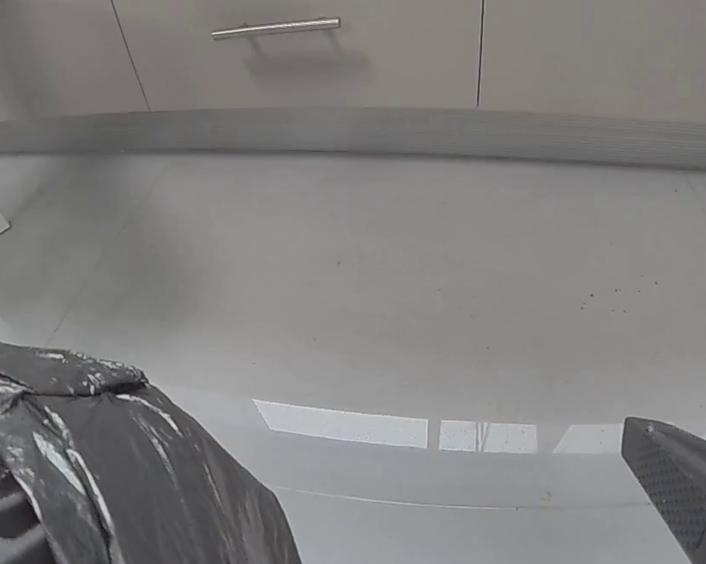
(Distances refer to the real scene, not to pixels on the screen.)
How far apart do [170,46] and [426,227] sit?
0.40 m

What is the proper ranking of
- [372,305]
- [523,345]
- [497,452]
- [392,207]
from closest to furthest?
[497,452], [523,345], [372,305], [392,207]

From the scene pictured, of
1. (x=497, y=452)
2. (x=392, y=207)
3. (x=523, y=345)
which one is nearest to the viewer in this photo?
(x=497, y=452)

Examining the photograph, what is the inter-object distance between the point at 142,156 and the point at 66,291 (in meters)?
0.29

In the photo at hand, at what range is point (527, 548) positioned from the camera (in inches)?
11.83

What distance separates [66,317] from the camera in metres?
0.50

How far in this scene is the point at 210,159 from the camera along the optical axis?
67.9cm

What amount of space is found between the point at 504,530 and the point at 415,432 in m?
0.11

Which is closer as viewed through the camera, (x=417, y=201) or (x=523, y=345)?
(x=523, y=345)

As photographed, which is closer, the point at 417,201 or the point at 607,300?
the point at 607,300

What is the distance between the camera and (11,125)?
71.8cm

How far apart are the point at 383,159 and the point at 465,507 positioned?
46.2 centimetres

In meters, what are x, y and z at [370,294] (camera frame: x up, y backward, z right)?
(-0.013, -0.475, 0.018)

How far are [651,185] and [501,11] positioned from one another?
0.33m

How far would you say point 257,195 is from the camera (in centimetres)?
60.3

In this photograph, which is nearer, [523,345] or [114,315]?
[523,345]

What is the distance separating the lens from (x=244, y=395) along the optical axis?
41.7 cm

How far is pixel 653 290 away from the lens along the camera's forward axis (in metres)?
0.42

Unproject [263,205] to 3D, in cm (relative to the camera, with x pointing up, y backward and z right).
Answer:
(10.1, -58.9, -12.1)

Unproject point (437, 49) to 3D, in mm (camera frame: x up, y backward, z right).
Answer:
(252, -435, 89)

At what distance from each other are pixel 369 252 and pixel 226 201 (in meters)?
0.23

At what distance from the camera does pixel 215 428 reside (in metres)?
0.40

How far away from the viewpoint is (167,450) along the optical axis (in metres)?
0.08
